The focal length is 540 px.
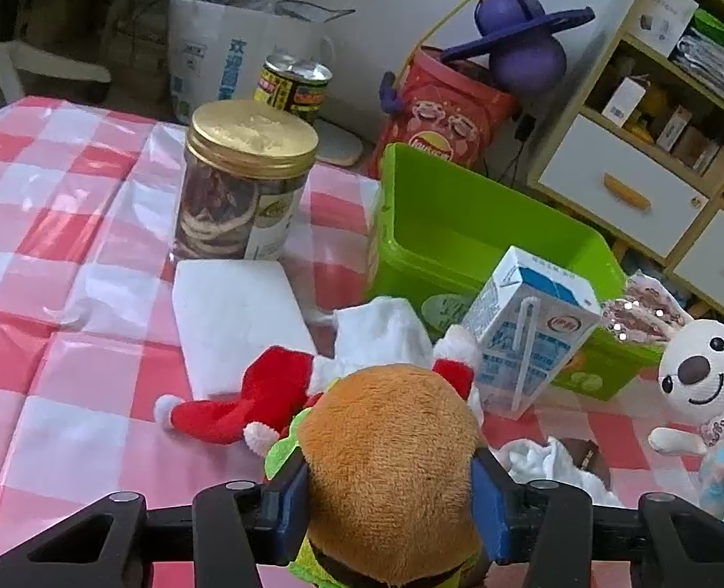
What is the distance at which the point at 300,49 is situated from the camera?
108.3 centimetres

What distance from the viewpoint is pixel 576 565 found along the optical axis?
2.64 inches

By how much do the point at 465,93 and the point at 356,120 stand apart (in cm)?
41.8

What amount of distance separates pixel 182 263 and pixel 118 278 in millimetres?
53

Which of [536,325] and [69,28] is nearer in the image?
[536,325]

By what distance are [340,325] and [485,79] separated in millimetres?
949

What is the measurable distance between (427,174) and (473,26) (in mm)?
845

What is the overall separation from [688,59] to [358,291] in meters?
0.907

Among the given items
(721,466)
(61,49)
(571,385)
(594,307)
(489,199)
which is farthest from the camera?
(61,49)

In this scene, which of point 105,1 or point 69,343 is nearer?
point 69,343

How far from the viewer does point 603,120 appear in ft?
3.193

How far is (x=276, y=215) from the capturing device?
1.044 feet

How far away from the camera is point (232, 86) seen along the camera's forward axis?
3.479 feet

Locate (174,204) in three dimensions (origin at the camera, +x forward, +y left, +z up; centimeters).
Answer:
(39.9, 14.7, 7.1)

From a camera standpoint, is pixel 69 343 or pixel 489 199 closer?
pixel 69 343

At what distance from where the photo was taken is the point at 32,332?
10.40 inches

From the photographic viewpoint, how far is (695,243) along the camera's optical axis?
1032 mm

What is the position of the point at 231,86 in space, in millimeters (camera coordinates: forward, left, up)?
(1059, 280, 445)

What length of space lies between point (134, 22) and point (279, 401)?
1.278 metres

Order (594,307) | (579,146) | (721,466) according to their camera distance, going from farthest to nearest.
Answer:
(579,146) > (594,307) > (721,466)

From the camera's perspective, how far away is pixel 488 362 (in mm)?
320

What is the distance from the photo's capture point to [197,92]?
3.474ft

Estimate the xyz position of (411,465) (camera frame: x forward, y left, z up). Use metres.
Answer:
(0.124, -0.012, -0.041)
